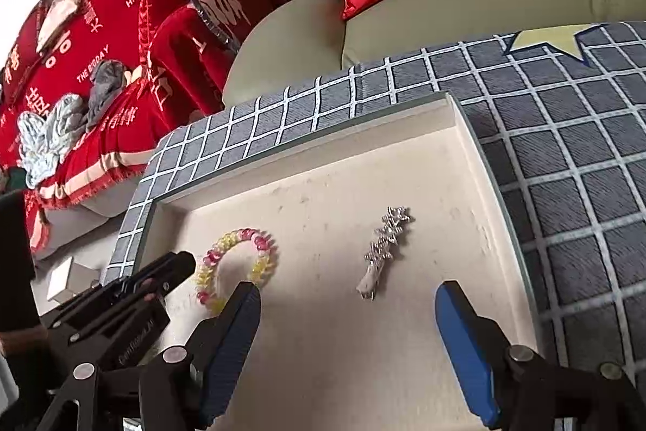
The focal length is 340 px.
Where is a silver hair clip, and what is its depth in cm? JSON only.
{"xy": [396, 218], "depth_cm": 21.2}
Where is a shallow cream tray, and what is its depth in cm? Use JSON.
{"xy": [342, 373], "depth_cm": 17.4}
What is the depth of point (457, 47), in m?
0.294
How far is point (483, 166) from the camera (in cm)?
18.0
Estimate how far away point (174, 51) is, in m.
0.680
